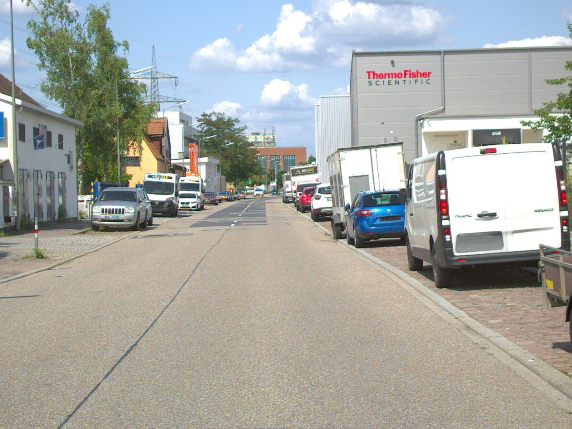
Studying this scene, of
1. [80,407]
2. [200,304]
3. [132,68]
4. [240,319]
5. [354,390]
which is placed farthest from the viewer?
[132,68]

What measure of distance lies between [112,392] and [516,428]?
300 cm

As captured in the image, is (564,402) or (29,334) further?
(29,334)

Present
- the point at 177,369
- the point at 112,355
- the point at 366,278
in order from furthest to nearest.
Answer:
the point at 366,278, the point at 112,355, the point at 177,369

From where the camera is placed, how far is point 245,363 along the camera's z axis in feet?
34.4

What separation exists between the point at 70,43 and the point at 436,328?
177ft

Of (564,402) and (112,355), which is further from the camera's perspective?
(112,355)

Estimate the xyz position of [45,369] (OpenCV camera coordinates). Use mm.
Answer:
(-2040, 1312, 10383)

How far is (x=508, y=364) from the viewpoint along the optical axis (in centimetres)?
1066

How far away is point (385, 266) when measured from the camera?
23.0 meters

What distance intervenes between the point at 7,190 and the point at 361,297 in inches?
1023

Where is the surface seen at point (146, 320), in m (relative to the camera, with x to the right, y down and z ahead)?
(-1.61, 1.21, 14.11)

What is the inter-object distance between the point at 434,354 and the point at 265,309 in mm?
4210

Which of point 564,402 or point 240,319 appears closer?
point 564,402

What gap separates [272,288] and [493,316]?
4858mm

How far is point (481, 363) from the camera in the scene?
1073cm

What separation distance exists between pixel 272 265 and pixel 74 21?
147ft

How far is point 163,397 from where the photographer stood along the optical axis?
875 cm

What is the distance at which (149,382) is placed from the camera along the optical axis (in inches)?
372

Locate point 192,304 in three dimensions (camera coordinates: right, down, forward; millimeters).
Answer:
(-1214, 1159, 15864)

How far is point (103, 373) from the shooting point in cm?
1001

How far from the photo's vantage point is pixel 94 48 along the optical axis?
6592 cm

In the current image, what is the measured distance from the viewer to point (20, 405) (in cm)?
860
